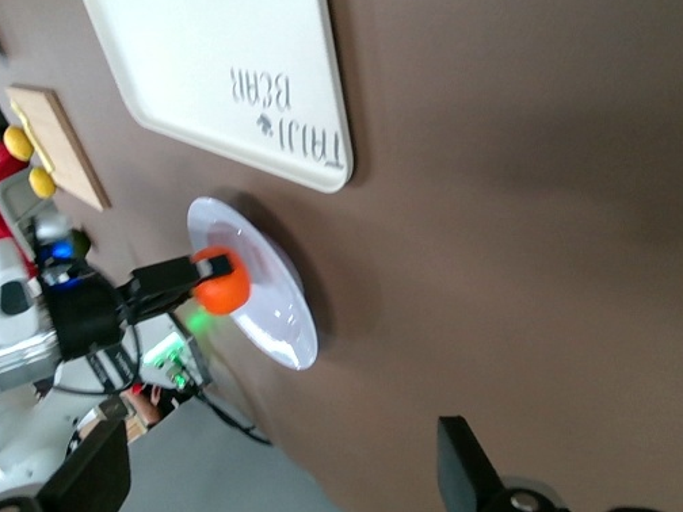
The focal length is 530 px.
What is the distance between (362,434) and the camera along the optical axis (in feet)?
2.145

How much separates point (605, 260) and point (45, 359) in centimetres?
44.9

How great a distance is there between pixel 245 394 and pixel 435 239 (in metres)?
0.721

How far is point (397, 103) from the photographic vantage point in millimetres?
322

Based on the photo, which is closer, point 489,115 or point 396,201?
point 489,115

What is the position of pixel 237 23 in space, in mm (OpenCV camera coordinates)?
(-79, -176, 387)

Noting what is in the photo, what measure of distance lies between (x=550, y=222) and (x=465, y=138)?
6.6 cm

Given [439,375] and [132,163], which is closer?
[439,375]

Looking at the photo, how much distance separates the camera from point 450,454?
0.447ft

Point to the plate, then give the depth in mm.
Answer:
(275, 306), 609 mm

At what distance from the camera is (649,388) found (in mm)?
300

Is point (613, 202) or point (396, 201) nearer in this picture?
point (613, 202)

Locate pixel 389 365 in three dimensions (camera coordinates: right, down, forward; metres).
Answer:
(0.046, 0.104, 0.509)

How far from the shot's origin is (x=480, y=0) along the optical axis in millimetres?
247

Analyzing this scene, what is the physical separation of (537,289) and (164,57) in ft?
1.330

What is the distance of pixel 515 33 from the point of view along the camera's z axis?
244 millimetres

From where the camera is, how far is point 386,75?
0.315m

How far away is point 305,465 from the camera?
0.928 m

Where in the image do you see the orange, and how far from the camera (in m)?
(221, 283), 0.554 m
